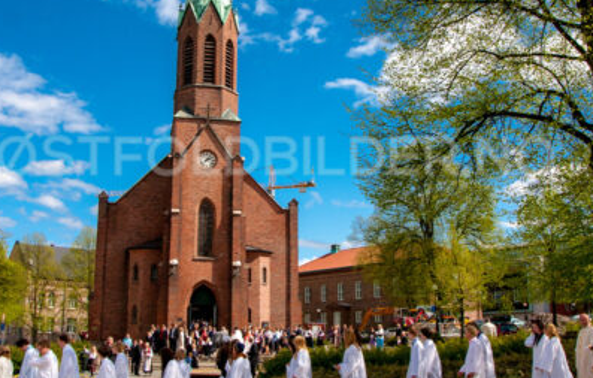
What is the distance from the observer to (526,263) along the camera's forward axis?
127ft

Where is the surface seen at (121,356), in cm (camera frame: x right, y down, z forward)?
(-347, 331, 1261)

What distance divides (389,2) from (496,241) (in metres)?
25.1

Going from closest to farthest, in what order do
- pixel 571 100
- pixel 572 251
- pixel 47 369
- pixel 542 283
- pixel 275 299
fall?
1. pixel 47 369
2. pixel 571 100
3. pixel 572 251
4. pixel 542 283
5. pixel 275 299

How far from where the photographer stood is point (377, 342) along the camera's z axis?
92.0ft

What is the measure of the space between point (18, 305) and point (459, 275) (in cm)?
3230

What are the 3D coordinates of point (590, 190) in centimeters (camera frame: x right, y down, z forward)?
(783, 3, 1694)

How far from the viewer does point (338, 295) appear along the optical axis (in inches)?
2816

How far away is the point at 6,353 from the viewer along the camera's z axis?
470 inches

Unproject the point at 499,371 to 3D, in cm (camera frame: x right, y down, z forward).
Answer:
(420, 377, 1334)

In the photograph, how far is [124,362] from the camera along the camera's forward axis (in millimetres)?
12512

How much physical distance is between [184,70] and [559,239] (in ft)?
92.7

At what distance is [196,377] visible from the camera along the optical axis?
2058 cm

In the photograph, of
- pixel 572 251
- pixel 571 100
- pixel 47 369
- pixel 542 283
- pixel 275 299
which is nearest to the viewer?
pixel 47 369

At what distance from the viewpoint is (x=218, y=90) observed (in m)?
44.8

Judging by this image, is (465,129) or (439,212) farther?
(439,212)

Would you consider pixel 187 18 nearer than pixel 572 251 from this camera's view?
No

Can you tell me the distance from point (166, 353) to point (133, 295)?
97.3 ft

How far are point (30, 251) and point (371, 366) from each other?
54567mm

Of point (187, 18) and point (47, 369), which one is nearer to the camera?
point (47, 369)

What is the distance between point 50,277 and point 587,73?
5289cm

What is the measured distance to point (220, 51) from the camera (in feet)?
149

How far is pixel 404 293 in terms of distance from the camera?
3735cm
